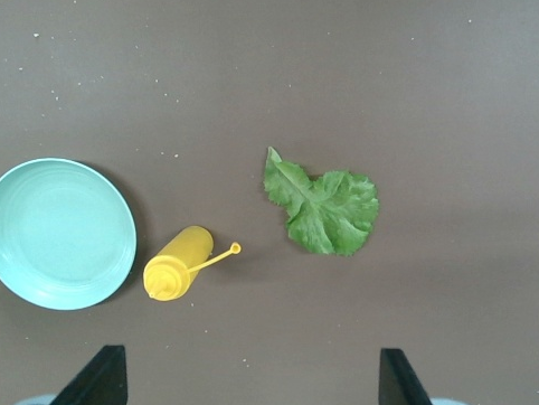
<question>If this image were projected onto a thin screen and watched from behind the screen, would the yellow squeeze bottle located at (172,271) appear to the left or right of the green lettuce leaf located at (331,209)?</question>
<answer>Right.</answer>
<question>In a mirror-image copy of this photo, is the green lettuce leaf located at (331,209) to the right or left of the yellow squeeze bottle located at (172,271)?</question>
<answer>Left.</answer>
